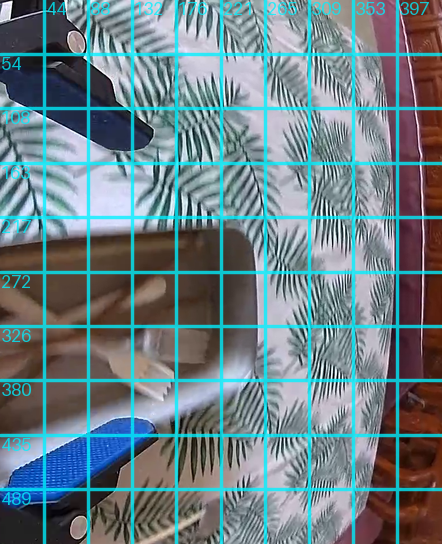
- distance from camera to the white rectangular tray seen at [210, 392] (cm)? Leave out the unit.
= 24.3
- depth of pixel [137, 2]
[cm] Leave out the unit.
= 22.2
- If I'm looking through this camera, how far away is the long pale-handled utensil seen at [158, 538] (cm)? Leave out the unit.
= 27.0
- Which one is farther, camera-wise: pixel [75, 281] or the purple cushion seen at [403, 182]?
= purple cushion seen at [403, 182]
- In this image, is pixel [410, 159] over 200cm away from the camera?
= no
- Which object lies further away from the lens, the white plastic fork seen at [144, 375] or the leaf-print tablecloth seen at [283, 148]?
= leaf-print tablecloth
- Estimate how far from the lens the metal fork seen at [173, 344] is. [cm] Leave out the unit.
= 27.0
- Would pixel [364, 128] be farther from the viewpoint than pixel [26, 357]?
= yes
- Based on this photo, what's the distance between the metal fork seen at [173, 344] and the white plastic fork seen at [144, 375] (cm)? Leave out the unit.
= 3.7
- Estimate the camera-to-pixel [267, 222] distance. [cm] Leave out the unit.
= 34.1
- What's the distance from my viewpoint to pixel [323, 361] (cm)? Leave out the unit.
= 42.8
